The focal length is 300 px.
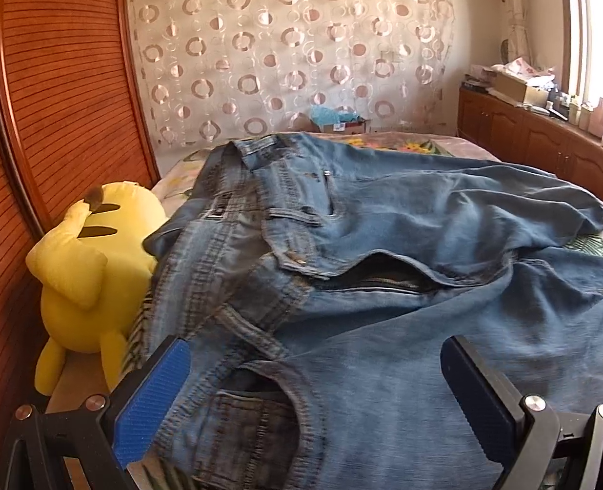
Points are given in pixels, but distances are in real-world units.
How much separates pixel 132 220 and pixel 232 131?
160.1 cm

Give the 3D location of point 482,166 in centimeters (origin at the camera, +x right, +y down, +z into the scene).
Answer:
(30.6, -13.7, 43.5)

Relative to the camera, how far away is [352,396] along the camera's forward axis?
15.4cm

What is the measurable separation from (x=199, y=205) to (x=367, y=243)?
0.177 m

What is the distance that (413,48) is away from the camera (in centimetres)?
164.9

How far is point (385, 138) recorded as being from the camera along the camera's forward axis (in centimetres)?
136.1

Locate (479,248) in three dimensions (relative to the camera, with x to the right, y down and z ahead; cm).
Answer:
(17.6, 0.2, 26.4)

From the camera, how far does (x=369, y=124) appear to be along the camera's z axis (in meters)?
1.982

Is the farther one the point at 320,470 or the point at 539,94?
the point at 539,94

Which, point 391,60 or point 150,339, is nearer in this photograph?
point 150,339

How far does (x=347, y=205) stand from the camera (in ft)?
1.103

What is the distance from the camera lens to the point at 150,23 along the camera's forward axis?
1420 millimetres

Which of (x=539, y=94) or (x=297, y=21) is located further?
(x=297, y=21)

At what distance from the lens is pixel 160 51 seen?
61.31 inches

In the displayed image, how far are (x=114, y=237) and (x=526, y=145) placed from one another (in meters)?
1.919

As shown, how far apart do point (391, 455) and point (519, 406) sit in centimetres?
9.3

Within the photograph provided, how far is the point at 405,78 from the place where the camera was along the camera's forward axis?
1782 millimetres

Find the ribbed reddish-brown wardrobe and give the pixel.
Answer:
(29, 122)
